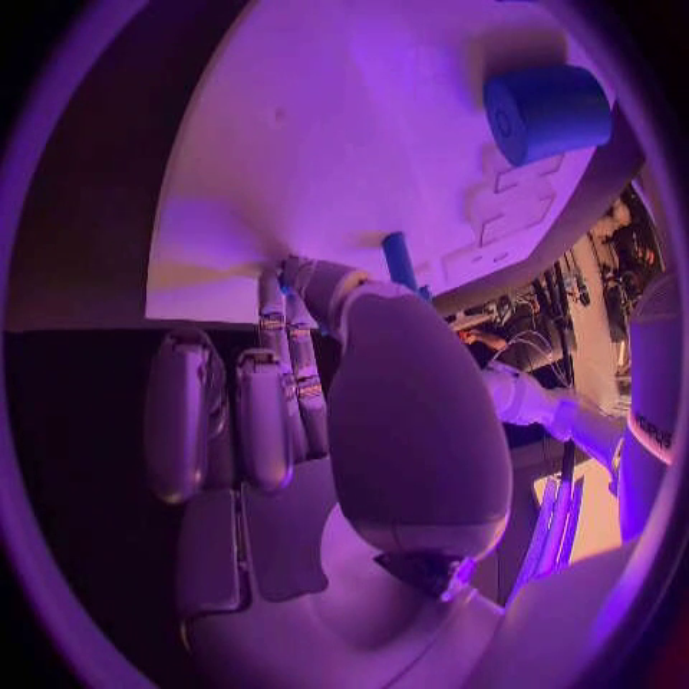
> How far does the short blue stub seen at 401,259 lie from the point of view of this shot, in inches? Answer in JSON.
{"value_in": 4.6}
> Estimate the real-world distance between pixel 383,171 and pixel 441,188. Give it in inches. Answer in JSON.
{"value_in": 1.8}
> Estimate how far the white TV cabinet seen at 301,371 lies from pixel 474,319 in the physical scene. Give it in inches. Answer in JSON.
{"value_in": null}
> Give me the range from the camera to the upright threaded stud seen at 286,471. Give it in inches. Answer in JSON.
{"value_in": null}
